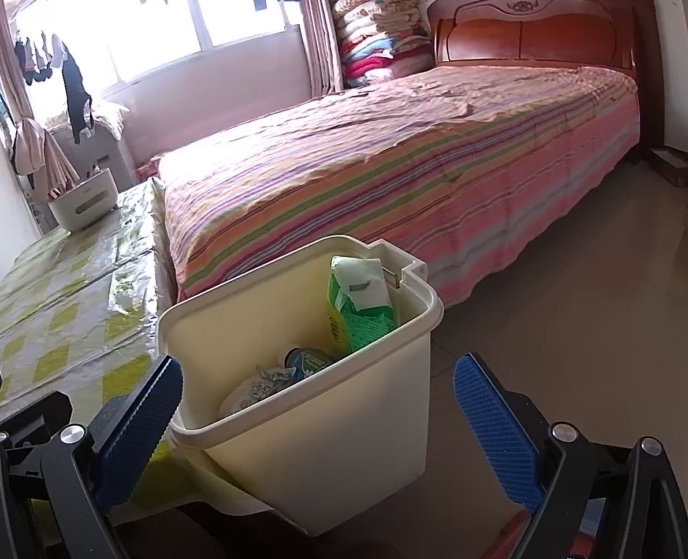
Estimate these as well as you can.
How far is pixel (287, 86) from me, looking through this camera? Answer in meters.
Approx. 2.746m
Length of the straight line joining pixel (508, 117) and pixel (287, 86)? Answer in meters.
Approx. 2.569m
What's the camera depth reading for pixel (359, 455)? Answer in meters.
Approx. 0.284m
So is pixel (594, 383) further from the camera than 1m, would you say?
No
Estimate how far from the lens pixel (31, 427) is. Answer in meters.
Approx. 0.094m
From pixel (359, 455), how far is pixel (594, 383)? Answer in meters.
Approx. 0.655m
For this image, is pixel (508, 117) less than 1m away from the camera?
Yes
